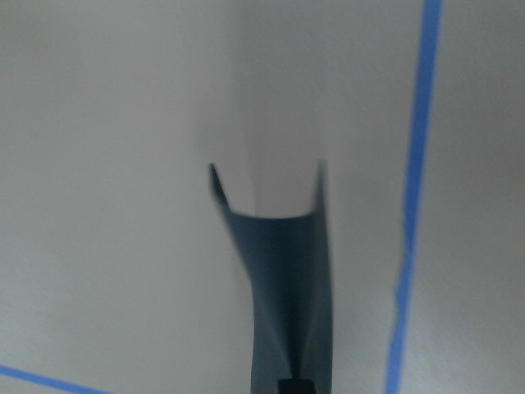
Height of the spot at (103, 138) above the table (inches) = 0.0
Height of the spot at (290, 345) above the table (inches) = 5.0
